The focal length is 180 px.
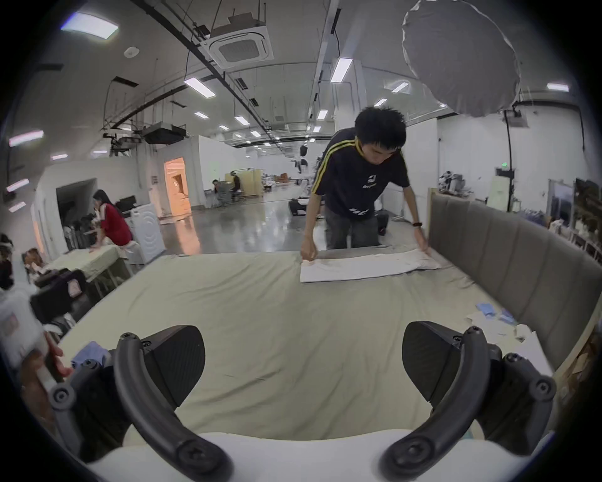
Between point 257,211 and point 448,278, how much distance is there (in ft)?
16.913

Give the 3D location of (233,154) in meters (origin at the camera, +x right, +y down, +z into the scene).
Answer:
(-3.188, -4.078, 7.386)

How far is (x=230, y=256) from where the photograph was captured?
3.480ft

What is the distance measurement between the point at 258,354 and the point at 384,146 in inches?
30.48

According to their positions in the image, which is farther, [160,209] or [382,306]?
[160,209]

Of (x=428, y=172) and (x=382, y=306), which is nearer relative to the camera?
(x=382, y=306)

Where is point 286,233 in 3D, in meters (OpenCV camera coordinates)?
(-0.249, -0.138, 3.053)

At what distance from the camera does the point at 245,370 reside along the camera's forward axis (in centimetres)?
37.2

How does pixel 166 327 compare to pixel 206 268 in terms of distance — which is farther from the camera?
pixel 206 268

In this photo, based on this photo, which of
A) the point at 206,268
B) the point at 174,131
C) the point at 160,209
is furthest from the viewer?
the point at 160,209

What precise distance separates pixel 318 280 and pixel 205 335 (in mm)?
507

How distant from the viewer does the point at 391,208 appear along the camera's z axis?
3618 mm

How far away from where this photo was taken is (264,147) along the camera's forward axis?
7.321 meters

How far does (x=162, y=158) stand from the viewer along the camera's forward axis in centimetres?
573.6

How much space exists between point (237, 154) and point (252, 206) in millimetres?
3336

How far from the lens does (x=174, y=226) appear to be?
4.428 meters

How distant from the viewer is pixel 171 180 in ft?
20.686

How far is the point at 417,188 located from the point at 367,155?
2.574 metres

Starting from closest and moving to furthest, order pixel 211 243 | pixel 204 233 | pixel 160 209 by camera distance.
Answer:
1. pixel 211 243
2. pixel 204 233
3. pixel 160 209

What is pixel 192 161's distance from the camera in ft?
19.697

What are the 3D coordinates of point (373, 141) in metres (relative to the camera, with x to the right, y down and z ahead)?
(0.255, -0.351, 0.536)

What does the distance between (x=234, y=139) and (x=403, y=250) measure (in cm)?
872.7

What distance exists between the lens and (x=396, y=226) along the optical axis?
114.35 inches
